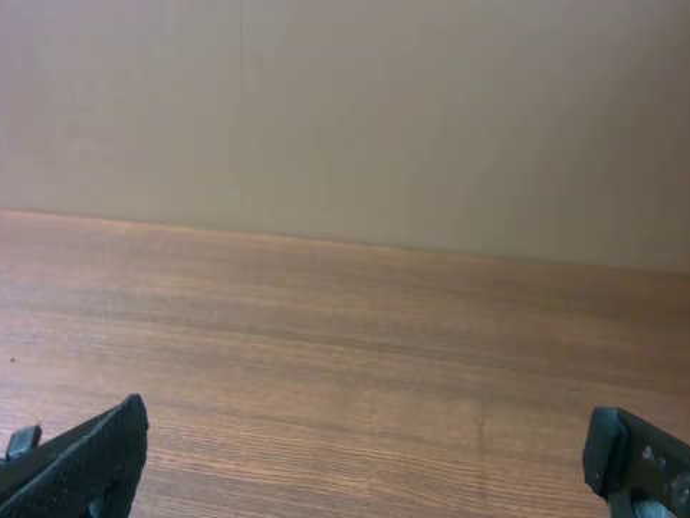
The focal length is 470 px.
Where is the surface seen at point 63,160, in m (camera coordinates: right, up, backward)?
(-0.384, 0.135, -0.660)

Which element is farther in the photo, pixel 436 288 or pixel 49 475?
pixel 436 288

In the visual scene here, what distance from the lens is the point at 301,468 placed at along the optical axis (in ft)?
1.014

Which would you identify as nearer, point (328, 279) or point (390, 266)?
point (328, 279)

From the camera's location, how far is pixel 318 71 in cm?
55.8

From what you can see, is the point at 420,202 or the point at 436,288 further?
the point at 420,202

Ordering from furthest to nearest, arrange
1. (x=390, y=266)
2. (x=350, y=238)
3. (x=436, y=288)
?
(x=350, y=238), (x=390, y=266), (x=436, y=288)

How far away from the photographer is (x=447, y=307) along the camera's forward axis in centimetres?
49.9

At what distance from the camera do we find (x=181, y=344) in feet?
1.393

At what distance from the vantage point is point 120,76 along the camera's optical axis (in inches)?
23.53

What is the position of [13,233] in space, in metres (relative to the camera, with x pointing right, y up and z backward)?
(-0.426, 0.032, -0.624)

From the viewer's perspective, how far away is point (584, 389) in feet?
1.261

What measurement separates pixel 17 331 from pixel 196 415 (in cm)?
21.0

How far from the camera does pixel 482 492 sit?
11.57 inches

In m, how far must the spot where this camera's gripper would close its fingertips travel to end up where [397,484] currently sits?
0.234

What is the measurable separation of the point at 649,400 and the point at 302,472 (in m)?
0.291

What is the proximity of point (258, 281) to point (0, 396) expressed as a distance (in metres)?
0.249

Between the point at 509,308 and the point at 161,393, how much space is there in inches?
13.81

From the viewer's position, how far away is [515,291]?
0.534 m

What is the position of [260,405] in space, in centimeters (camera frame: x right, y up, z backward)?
(-6.3, -11.1, -36.0)

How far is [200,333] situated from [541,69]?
0.465 meters

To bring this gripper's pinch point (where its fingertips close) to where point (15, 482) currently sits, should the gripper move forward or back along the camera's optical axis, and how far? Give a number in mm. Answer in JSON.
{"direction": "back", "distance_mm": 30}

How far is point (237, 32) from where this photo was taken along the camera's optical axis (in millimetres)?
553

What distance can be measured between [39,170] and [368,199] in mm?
462

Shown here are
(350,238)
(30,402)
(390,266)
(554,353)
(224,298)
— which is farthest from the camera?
(350,238)

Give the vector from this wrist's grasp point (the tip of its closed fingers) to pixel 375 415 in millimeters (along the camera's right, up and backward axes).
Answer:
(18, -84, -259)

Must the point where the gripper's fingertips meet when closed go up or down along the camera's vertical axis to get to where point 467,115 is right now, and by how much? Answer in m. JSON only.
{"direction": "up", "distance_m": 0.207}
